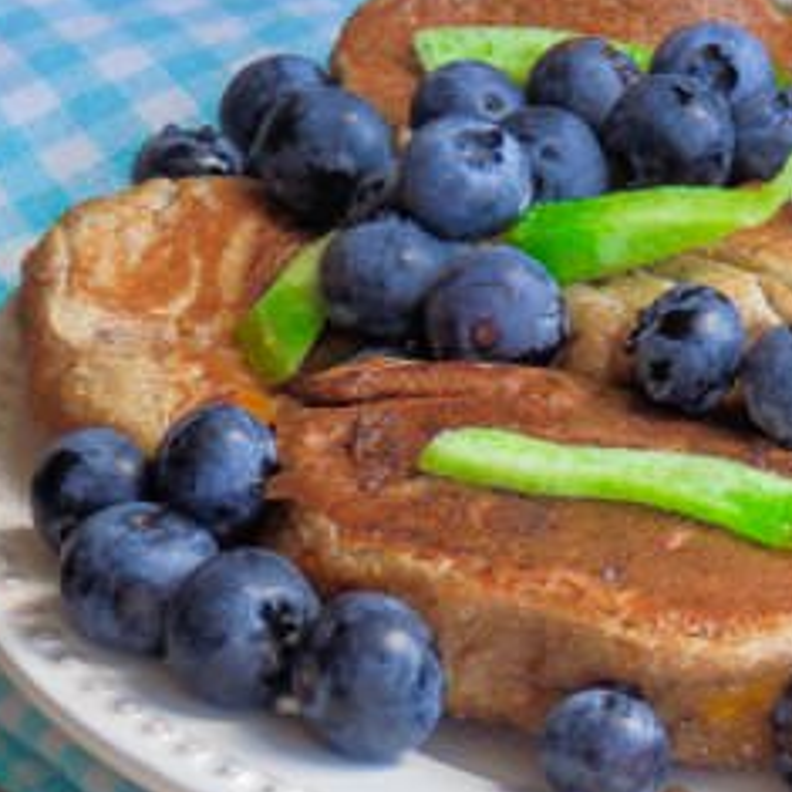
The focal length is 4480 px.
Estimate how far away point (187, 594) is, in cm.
43.5
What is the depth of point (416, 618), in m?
0.432
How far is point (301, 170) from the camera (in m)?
0.488
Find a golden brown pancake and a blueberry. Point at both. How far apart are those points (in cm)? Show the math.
Golden brown pancake: at (608, 557), depth ≈ 43.7 cm
Blueberry: at (369, 679), depth ≈ 42.7 cm
Offset in the image plane ≈ 2.5 cm
Depth offset = 43.7 - 42.7 = 1.0 cm
Total distance = √(offset in the image plane² + depth offset²) = √(2.5² + 1.0²) = 2.7 cm
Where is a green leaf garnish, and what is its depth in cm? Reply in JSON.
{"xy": [665, 486], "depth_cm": 44.3}
